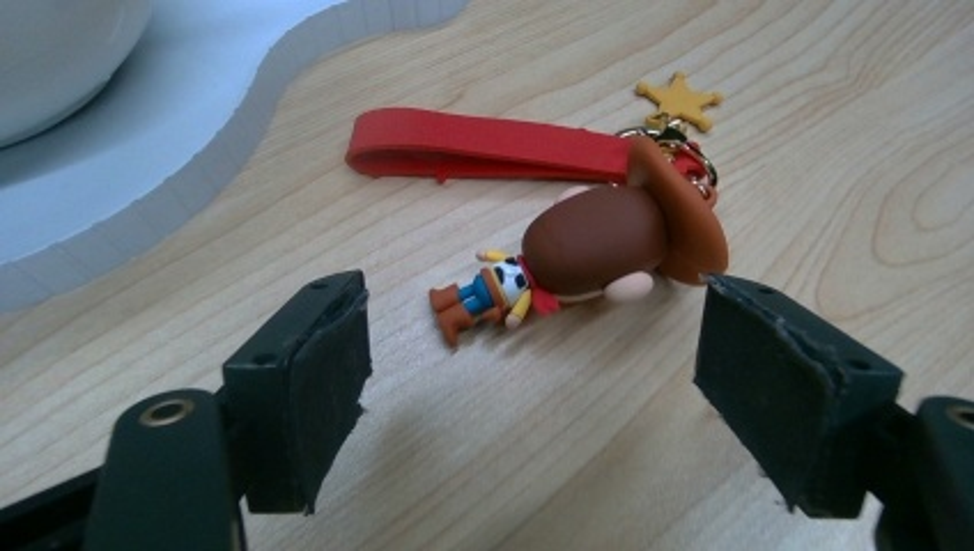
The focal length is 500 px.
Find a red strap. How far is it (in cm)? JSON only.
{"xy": [410, 143], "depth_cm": 14.6}
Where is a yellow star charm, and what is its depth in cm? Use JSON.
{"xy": [681, 102], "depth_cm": 17.7}
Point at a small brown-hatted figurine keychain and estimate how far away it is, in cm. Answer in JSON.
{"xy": [623, 230], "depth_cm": 11.7}
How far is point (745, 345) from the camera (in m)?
0.08
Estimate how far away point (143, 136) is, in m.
0.14
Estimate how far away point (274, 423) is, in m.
0.07
